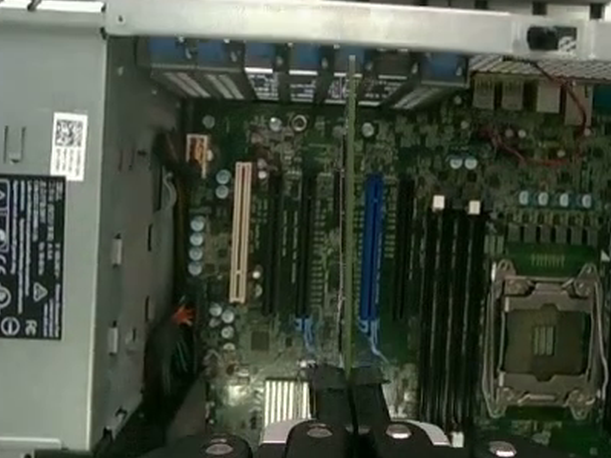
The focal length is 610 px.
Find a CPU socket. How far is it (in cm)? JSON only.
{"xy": [544, 327], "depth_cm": 38.7}
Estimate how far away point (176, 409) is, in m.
0.294
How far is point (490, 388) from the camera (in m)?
0.388
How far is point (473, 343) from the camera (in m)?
0.386
